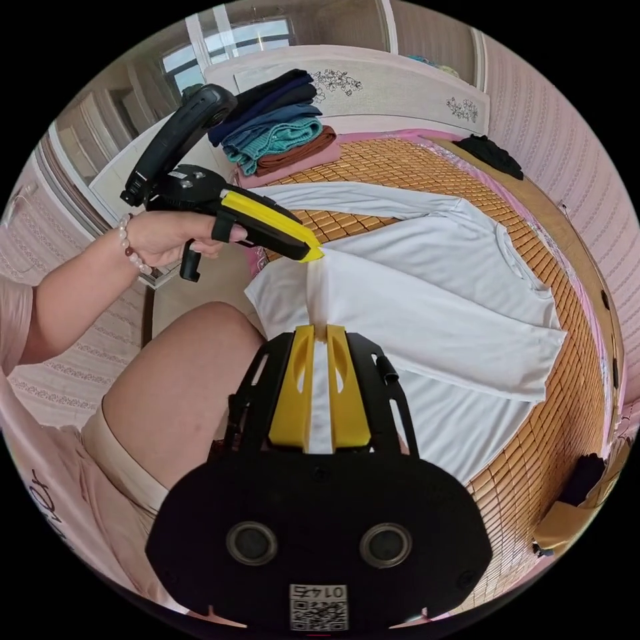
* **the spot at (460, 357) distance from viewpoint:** 24.8 centimeters
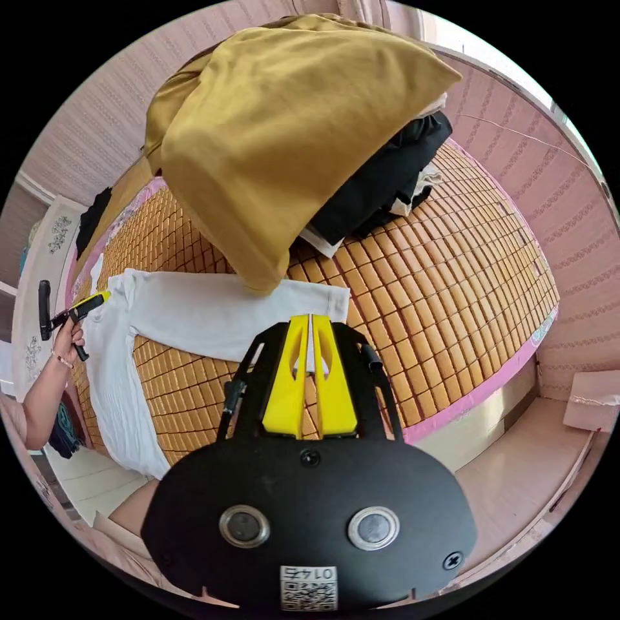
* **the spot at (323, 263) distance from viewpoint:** 26.3 centimeters
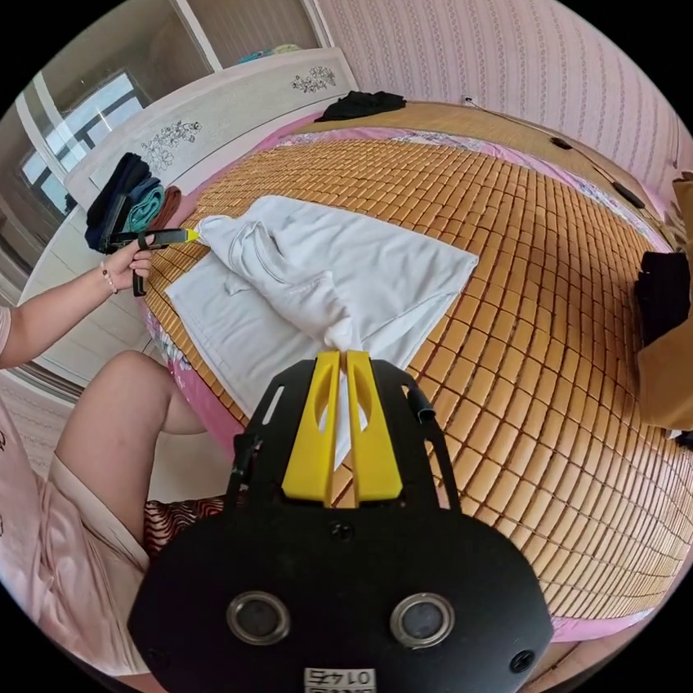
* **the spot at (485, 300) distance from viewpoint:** 26.3 centimeters
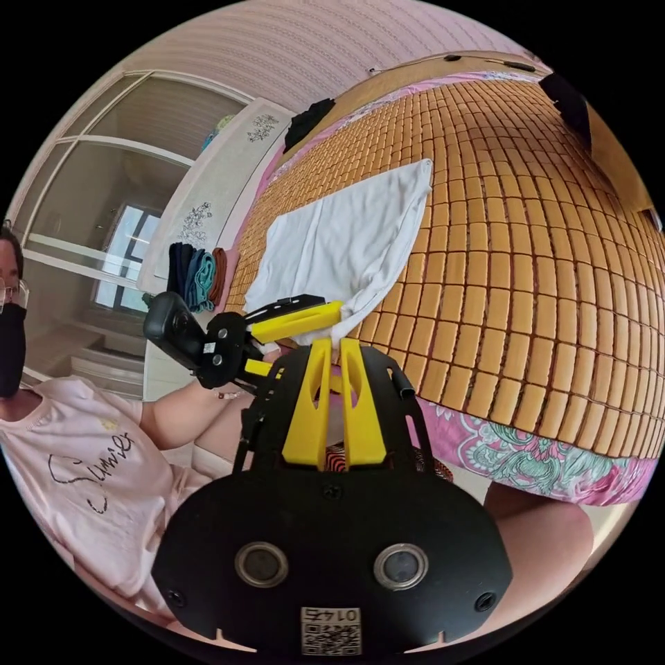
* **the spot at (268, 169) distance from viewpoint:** 106.0 centimeters
